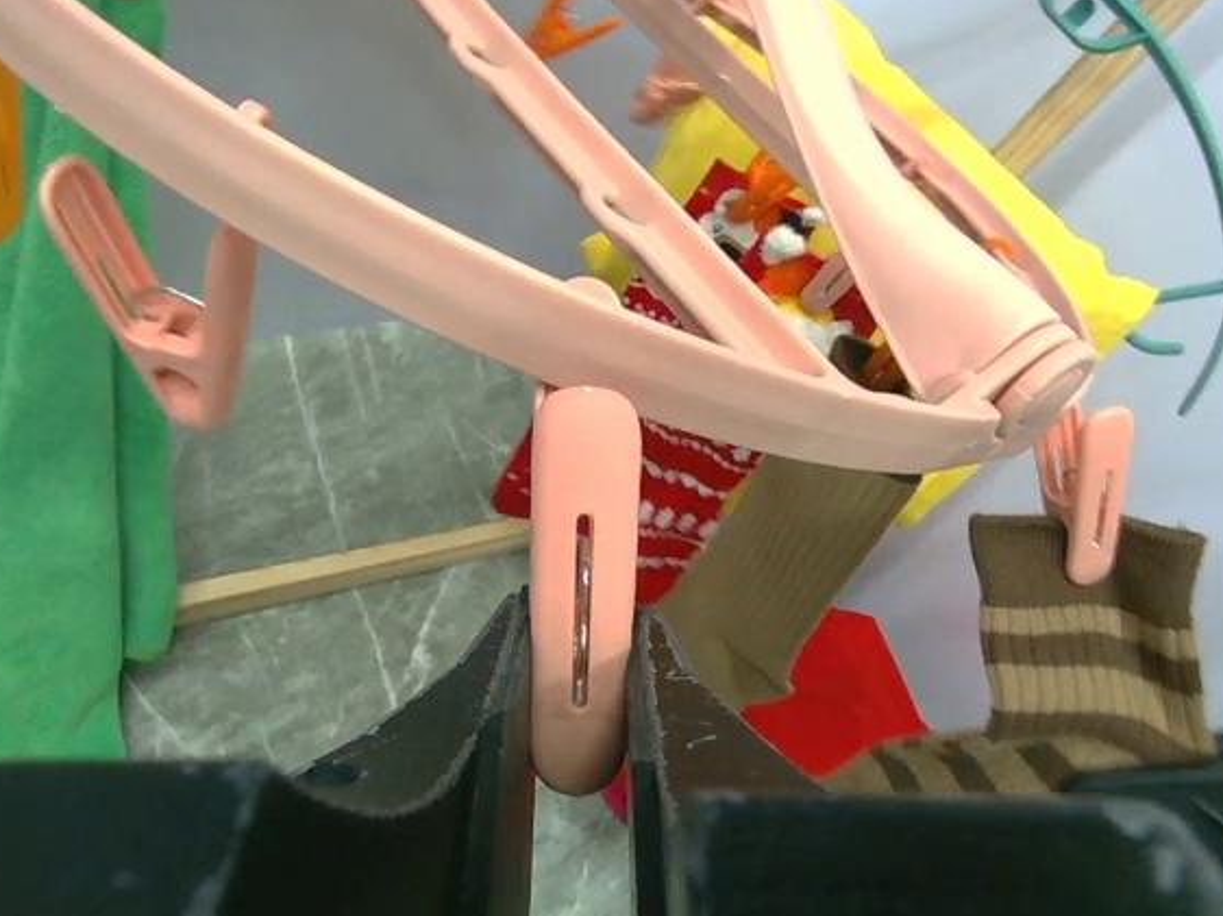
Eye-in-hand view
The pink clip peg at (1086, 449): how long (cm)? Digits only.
5.1
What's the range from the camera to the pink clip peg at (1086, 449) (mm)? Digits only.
248
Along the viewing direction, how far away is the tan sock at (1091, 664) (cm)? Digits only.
25.6
